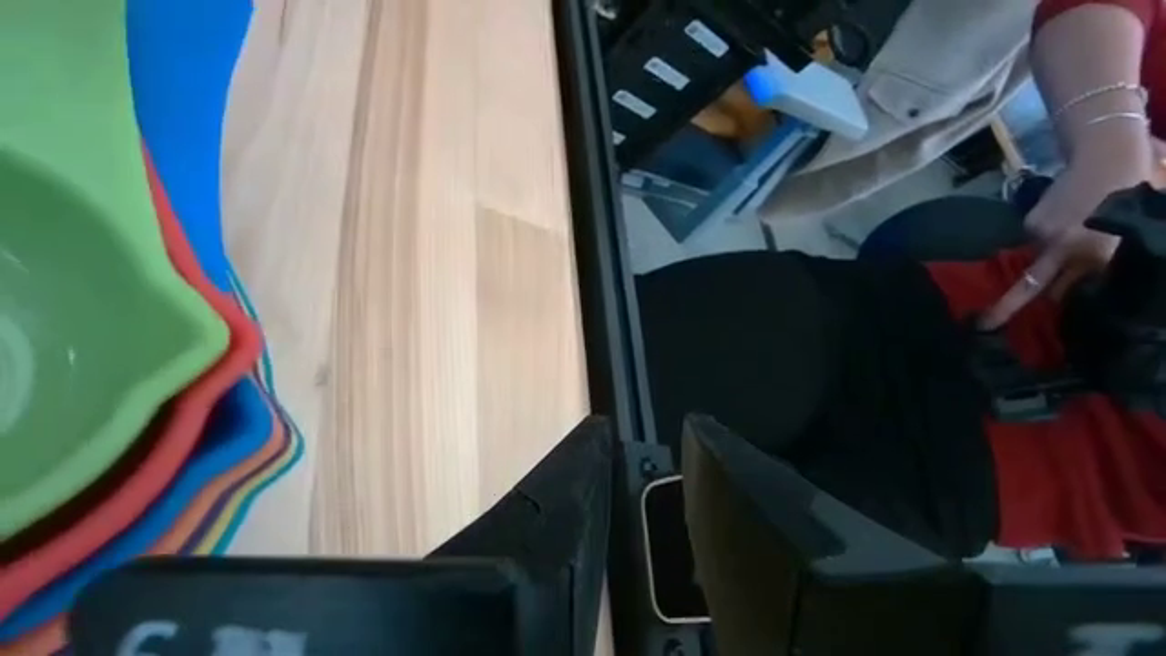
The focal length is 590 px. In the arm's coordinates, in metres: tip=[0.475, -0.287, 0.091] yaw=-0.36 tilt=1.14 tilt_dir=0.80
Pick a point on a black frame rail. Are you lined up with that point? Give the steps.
Black frame rail: pixel (593, 274)
Where the gripper would land if lowered vertically: (421, 544)
Offset right in the picture ~ 0.052 m
Offset up in the picture ~ 0.122 m
Picture right, in the arm's axes = (cos(yaw), sin(yaw)) = (cos(-0.36), sin(-0.36)) = (0.936, -0.352)
Picture up, in the arm's axes = (-sin(yaw), cos(yaw)) = (0.352, 0.936)
Move = offset right * picture right + offset up * picture up = 0.052 * (0.936, -0.352) + 0.122 * (0.352, 0.936) = (0.092, 0.096) m
Target = tip + move = (0.475, -0.287) + (0.092, 0.096) = (0.567, -0.191) m
Distance to move = sqrt(0.092**2 + 0.096**2) = 0.133 m
Lined up (within 0.02 m)? 0.133 >= 0.02, so no
